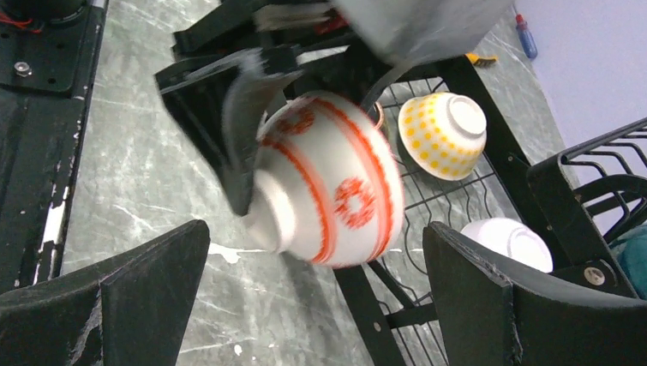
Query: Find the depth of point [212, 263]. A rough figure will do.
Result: about 33 centimetres
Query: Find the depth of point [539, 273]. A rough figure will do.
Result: about 9 centimetres
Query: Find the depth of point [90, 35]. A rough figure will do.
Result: about 37 centimetres
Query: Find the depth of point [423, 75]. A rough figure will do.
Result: about 51 centimetres
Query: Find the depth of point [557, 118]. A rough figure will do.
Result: about 67 centimetres
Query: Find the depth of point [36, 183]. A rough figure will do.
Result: about 30 centimetres
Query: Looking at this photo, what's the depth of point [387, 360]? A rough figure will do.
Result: about 31 centimetres
